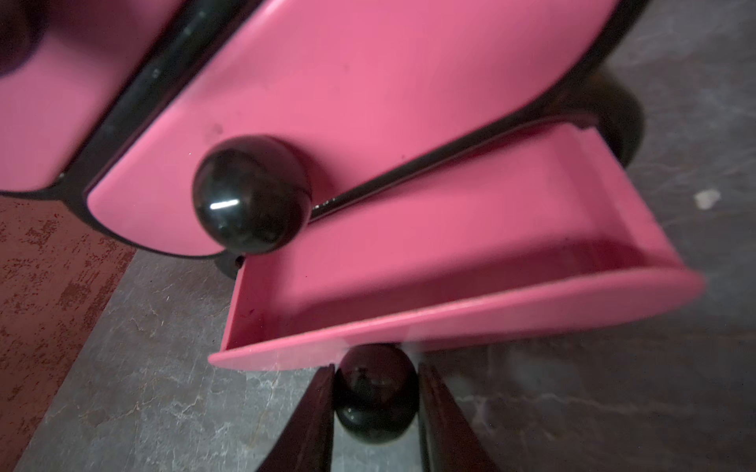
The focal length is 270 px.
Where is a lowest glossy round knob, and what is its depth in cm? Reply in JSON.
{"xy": [250, 190], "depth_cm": 6.5}
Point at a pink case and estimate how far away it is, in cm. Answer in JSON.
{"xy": [521, 243], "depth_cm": 10.8}
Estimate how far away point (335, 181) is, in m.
0.088
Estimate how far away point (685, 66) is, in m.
0.112
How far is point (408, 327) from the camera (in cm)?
8.6
